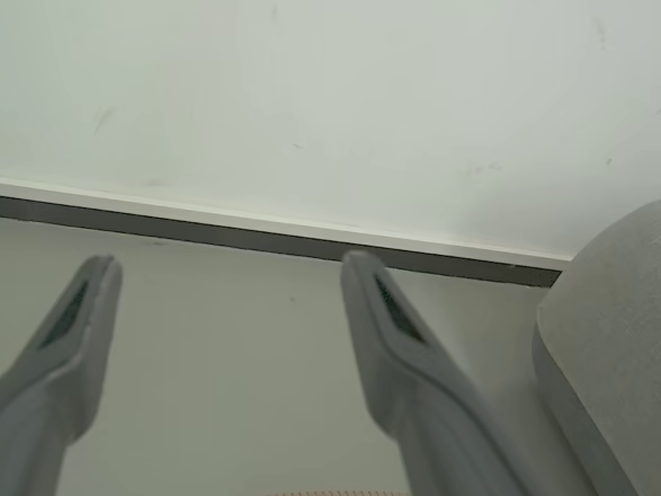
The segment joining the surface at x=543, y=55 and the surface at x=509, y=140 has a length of 12.8 cm.
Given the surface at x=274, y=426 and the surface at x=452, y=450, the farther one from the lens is the surface at x=274, y=426.
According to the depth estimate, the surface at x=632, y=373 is 63.6 cm from the camera.
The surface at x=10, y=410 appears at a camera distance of 6.9 cm.
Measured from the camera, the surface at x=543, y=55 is 79.2 cm away.
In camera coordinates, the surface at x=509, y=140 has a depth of 86.8 cm.
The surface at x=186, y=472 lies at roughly 57.1 cm from the camera.
